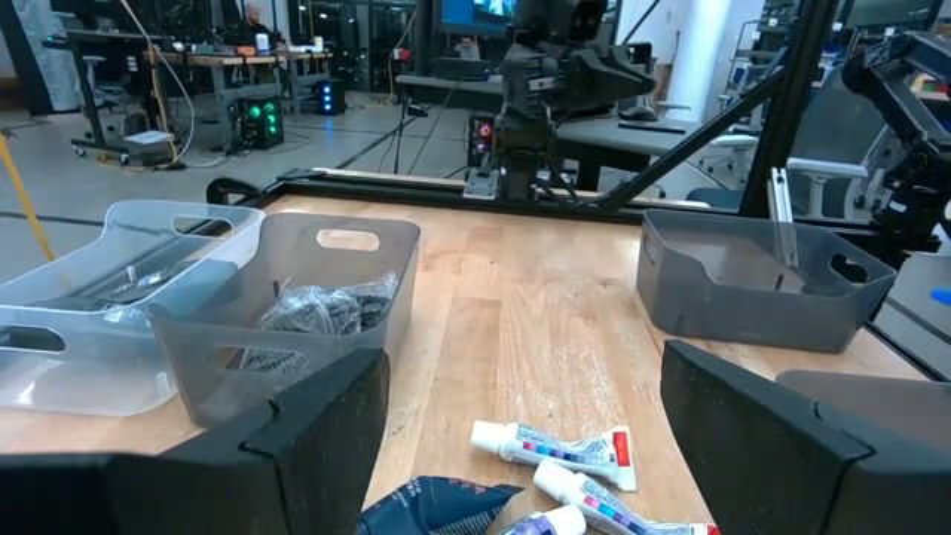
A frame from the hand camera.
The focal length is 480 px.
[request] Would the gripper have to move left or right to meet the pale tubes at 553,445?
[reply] right
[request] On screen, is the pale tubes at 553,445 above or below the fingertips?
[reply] below
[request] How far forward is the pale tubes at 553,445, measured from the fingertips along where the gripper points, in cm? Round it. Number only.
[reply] 15
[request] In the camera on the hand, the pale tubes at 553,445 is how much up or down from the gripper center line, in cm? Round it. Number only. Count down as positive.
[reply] 15
